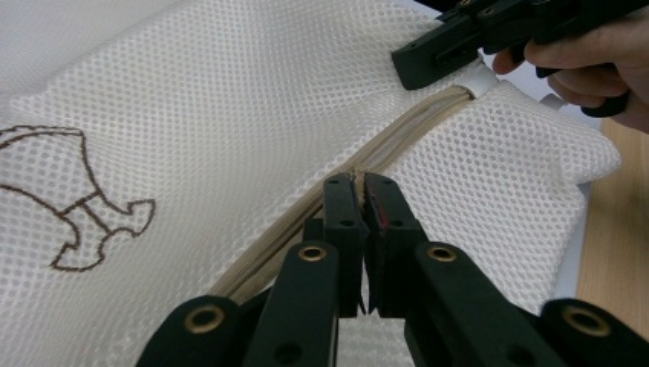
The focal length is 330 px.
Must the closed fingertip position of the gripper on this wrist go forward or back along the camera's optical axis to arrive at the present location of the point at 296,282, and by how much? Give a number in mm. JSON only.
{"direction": "back", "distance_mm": 51}

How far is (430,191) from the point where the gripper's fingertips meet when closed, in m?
0.049

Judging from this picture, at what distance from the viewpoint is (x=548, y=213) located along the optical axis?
161mm

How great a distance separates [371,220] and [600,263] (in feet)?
0.767

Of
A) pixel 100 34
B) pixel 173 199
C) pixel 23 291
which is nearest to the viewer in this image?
pixel 23 291

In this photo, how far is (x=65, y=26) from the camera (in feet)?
0.829

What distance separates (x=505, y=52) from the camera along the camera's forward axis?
7.30 inches

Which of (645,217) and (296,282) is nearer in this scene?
(296,282)

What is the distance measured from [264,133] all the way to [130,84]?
8.3 cm

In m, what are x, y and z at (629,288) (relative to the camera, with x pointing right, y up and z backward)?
(0.204, -0.070, -0.220)

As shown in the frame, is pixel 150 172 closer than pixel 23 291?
No

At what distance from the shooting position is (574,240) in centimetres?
23.6

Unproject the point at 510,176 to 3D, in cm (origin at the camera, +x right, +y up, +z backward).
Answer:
(9.1, 0.4, -16.2)

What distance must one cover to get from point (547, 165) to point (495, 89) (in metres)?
0.046

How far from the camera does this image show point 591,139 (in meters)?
0.167

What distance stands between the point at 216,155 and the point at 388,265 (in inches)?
5.85

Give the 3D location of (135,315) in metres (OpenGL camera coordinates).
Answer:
(-0.063, -0.044, -0.110)

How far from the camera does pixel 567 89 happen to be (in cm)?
18.5

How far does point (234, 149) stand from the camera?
200 mm

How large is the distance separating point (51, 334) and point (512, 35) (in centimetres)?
22.1

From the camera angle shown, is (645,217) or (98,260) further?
(645,217)

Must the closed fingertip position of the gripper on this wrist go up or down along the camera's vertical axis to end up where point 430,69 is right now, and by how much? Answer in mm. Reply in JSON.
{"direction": "up", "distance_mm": 66}

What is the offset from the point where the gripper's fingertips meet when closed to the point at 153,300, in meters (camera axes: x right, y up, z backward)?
(-0.069, -0.034, -0.002)

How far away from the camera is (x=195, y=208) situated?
6.90 inches

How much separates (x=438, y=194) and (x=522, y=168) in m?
0.051

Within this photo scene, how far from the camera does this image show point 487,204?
0.518ft

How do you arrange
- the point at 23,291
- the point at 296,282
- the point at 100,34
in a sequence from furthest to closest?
the point at 100,34 → the point at 23,291 → the point at 296,282
